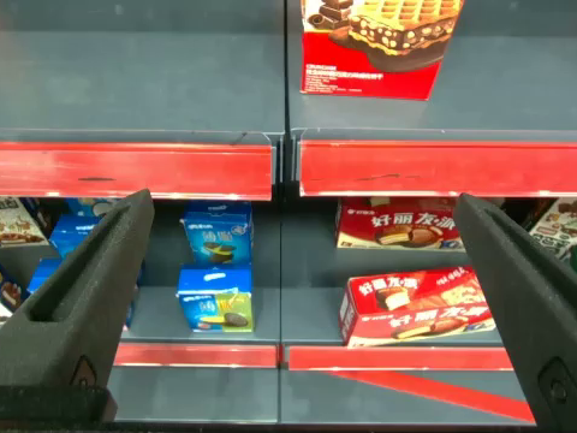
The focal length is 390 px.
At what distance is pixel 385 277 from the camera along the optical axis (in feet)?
1.828

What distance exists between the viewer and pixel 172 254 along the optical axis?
67.1 cm

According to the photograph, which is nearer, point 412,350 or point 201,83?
point 201,83

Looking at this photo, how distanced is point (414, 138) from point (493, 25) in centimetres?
18.9

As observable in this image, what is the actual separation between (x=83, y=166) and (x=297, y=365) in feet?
1.544

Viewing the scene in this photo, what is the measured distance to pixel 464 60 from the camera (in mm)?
340

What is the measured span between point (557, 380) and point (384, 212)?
581mm

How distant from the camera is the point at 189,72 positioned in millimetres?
320

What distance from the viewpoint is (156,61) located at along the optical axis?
1.076 feet

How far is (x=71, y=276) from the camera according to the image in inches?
3.40

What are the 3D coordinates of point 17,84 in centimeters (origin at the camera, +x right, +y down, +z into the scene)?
(-21.4, -10.4, 30.3)

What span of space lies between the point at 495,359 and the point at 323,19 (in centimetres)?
59.8

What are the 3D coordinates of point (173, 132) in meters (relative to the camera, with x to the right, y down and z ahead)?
(-0.081, -0.059, 0.277)

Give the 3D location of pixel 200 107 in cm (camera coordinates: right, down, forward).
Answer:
(-6.6, -8.2, 29.3)

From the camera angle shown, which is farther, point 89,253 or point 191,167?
point 191,167

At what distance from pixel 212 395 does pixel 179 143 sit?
25.60 inches

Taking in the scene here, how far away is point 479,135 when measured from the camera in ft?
0.933

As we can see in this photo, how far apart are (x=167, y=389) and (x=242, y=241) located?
1.304 feet

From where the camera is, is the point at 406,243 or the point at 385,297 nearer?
the point at 385,297

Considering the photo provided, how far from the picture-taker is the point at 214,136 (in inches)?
11.00

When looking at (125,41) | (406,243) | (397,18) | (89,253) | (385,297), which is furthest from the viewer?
(406,243)

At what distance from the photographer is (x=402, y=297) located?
1.779ft

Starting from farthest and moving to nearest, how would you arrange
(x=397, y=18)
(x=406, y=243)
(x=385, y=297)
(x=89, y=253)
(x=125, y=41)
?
(x=406, y=243), (x=385, y=297), (x=125, y=41), (x=397, y=18), (x=89, y=253)
